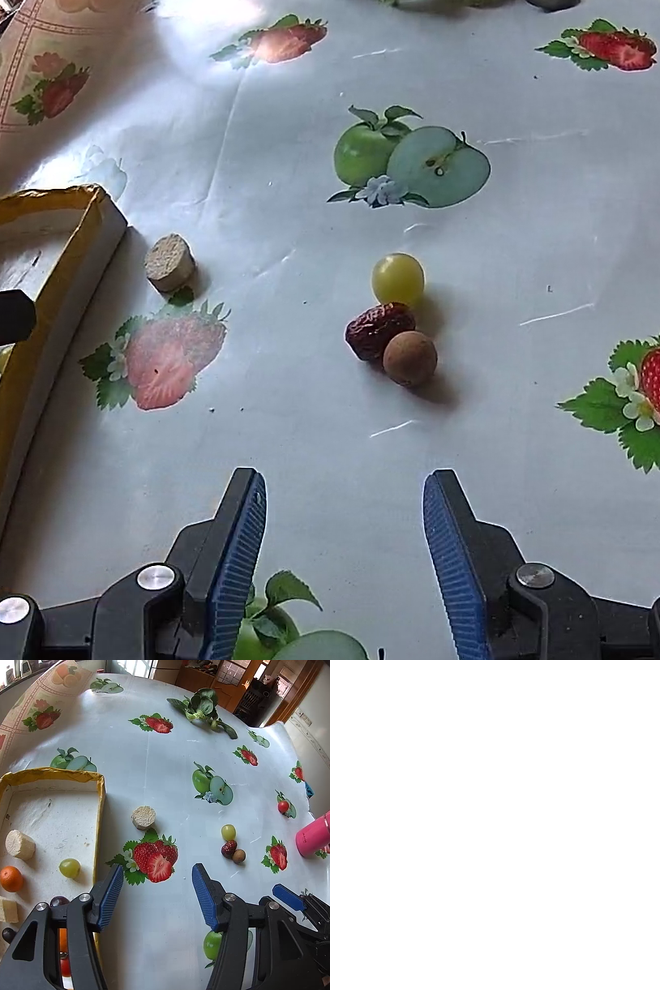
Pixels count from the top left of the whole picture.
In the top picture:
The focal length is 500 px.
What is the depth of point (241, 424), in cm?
21.8
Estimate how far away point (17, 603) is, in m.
0.065
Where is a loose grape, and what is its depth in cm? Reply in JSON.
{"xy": [398, 276], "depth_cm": 21.5}
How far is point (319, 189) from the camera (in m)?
0.276
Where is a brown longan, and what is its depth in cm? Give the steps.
Pixel: (410, 358)
Opposite edges: (399, 383), (423, 334)
Apparent span = √((423 - 399)² + (383 - 334)²) = 55 px
Actual span ≈ 2.1 cm
Depth = focal length · actual span / apparent span = 500 · 2.1 / 55 = 19.1 cm
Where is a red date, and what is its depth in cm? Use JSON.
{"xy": [380, 327], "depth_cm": 20.4}
